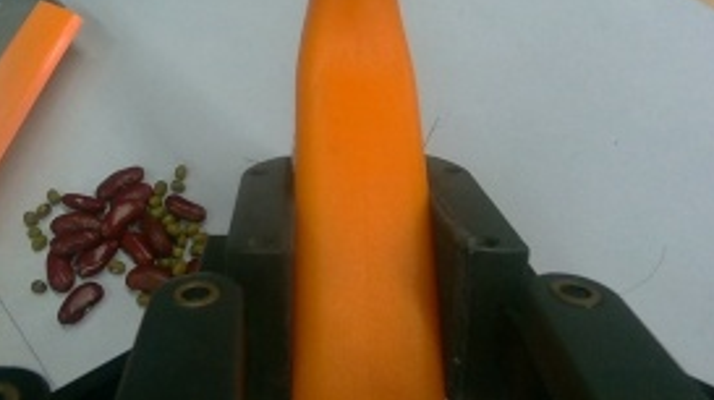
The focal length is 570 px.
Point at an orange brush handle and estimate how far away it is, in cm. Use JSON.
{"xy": [367, 364], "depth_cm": 7.8}
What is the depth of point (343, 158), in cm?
9.5
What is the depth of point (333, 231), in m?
0.088
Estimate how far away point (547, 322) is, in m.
0.066
